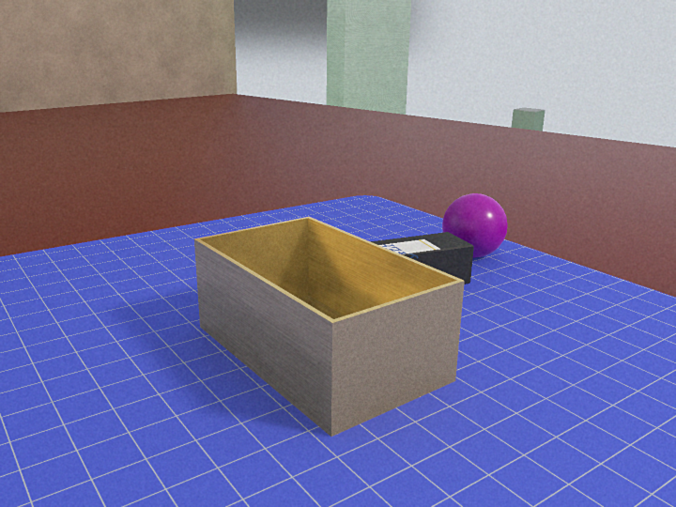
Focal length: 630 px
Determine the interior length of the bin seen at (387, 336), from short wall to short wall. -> Around 10cm
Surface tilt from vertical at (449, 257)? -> Around 0°
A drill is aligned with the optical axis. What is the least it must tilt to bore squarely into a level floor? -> Around 70°
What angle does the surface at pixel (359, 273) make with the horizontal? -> Around 90°
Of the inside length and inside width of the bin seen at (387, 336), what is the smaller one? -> Around 6cm
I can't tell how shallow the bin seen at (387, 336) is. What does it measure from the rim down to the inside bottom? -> Around 4cm
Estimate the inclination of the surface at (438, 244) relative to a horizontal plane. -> Around 1°
